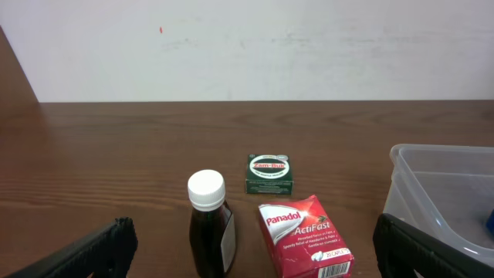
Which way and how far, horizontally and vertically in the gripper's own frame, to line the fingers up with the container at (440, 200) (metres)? right: 0.222, down: 0.118
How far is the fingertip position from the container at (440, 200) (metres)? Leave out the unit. 0.297
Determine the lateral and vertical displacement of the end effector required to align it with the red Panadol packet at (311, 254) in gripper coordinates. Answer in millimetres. right: 58, down: 122
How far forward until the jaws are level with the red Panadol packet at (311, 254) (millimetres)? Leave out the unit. 88
